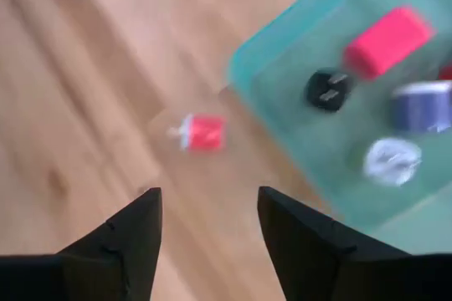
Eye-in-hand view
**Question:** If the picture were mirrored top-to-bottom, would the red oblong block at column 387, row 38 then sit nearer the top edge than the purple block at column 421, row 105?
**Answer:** no

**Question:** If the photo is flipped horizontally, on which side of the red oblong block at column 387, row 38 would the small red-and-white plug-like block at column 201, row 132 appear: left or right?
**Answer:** right

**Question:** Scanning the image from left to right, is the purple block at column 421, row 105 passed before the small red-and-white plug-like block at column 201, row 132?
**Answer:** no

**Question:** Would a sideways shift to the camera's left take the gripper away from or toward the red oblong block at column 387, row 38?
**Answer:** away from

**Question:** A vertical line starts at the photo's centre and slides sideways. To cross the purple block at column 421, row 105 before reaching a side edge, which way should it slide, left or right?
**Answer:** right

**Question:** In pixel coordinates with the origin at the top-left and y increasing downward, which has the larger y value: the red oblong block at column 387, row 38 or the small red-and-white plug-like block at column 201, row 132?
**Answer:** the small red-and-white plug-like block

